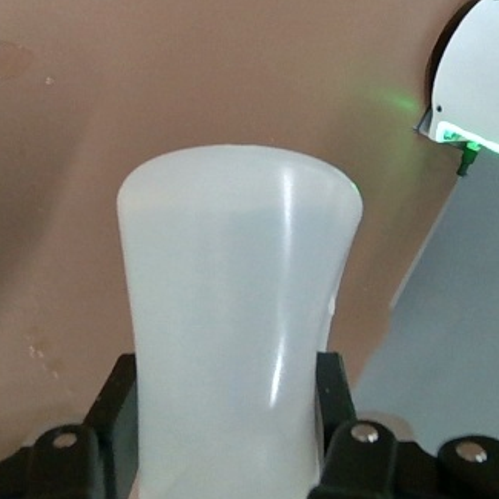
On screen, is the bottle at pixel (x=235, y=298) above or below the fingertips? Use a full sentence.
The bottle at pixel (x=235, y=298) appears above the fingertips in the shot.
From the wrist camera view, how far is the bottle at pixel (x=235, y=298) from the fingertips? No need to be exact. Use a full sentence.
Right now, the bottle at pixel (x=235, y=298) is 4 centimeters from the gripper tips.
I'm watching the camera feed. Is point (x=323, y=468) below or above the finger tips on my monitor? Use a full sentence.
Point (x=323, y=468) appears below the finger tips in the photo.
